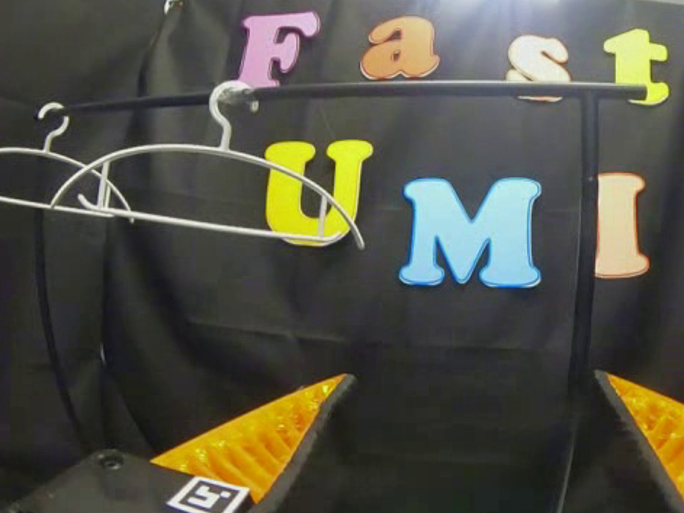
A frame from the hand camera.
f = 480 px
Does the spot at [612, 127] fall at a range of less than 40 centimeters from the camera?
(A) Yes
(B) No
B
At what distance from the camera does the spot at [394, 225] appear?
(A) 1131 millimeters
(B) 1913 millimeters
A
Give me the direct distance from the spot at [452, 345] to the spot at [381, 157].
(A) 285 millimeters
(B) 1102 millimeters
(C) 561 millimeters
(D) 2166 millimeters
C
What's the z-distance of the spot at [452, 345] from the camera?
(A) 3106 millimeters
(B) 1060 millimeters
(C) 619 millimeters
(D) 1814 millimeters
B
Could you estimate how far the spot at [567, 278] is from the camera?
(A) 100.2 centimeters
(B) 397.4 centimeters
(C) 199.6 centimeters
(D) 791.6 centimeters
A
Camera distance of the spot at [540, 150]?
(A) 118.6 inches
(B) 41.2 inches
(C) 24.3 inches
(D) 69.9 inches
B
